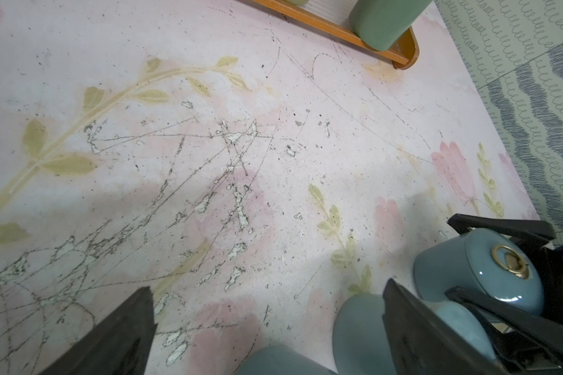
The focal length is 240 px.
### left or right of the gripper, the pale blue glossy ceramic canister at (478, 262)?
Right.

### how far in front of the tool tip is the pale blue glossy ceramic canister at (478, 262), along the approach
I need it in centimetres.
9 cm.

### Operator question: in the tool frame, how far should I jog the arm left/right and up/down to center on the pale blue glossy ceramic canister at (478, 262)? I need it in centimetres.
Right by 19 cm, then down by 8 cm.

